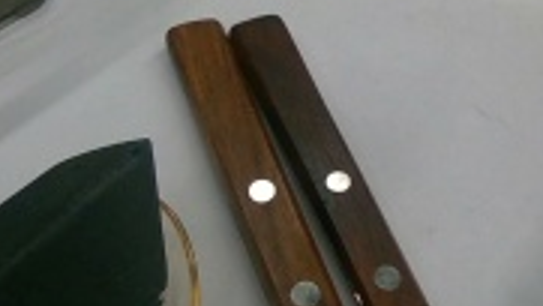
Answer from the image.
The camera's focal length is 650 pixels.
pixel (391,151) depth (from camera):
17 cm.
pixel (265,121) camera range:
17 cm.
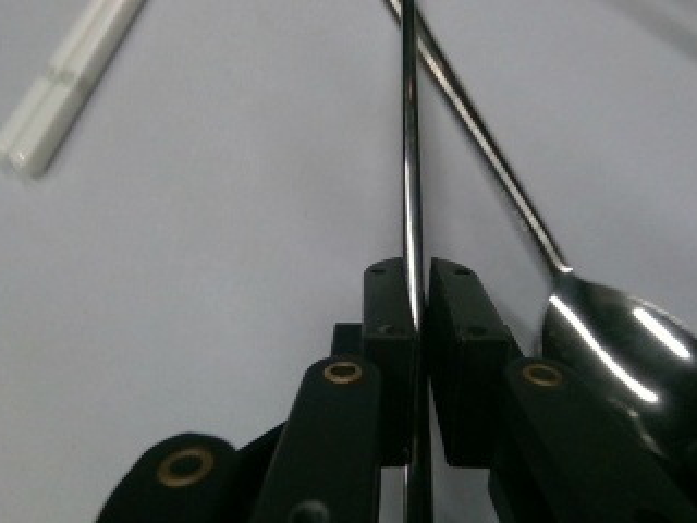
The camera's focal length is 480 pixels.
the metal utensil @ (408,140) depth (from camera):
13 cm.
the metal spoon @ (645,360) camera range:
8 cm.
